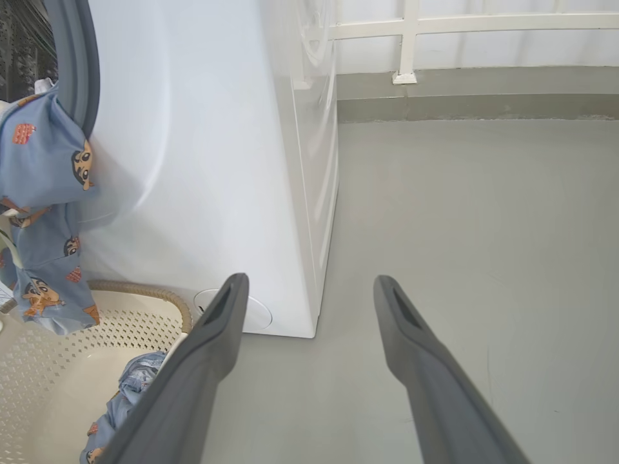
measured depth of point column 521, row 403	15.0 inches
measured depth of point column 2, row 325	15.4 inches
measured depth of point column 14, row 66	18.9 inches
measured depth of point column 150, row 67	8.9 inches
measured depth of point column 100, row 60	9.0 inches
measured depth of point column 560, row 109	31.9 inches
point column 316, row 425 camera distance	15.2 inches
